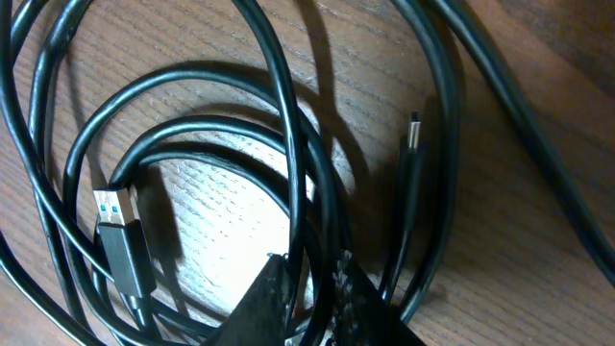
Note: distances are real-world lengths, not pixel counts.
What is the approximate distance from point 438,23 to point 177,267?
0.120m

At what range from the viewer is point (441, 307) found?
0.097 metres

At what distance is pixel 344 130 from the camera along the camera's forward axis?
0.090 m

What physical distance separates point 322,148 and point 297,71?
2.3cm

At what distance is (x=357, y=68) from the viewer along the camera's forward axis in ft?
0.276

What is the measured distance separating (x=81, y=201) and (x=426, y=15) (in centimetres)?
14.0

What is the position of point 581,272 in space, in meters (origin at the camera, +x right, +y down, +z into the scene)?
(0.075, 0.027, 0.084)

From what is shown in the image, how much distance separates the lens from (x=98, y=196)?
4.06 inches

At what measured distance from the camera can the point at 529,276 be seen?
0.087m

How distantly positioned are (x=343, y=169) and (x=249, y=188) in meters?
0.032

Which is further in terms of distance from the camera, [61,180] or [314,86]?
[61,180]

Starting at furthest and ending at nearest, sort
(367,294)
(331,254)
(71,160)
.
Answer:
(71,160)
(331,254)
(367,294)

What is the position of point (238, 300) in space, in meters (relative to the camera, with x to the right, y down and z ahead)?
(-0.025, 0.049, 0.118)

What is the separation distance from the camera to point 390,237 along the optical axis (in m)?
0.094

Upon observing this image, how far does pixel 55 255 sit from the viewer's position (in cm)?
12.2

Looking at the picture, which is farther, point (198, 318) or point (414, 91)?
point (198, 318)

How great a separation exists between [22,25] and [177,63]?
0.182ft

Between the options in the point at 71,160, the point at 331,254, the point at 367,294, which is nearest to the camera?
the point at 367,294

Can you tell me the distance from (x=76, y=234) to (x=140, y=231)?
0.026m

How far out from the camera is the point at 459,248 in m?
0.090

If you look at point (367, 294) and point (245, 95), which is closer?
point (367, 294)

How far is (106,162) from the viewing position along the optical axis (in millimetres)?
117

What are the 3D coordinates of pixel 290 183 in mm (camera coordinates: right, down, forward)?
(-4, 3, 84)
